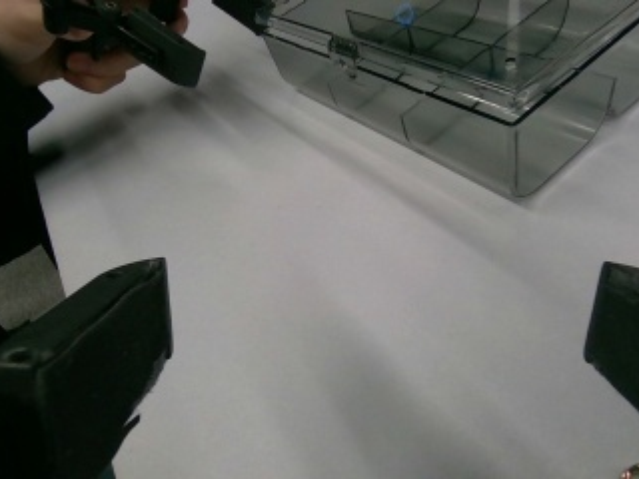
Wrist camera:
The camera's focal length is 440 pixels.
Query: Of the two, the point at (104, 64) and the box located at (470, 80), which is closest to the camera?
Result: I'd say the box located at (470, 80).
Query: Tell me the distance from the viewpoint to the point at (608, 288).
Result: Around 2.9 inches.
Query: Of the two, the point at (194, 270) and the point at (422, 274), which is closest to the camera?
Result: The point at (422, 274) is the nearer one.
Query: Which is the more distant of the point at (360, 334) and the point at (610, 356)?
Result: Probably the point at (360, 334).
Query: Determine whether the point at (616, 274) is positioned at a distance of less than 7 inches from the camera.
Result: yes
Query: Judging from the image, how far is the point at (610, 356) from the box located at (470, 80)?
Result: My estimate is 4.3 inches.
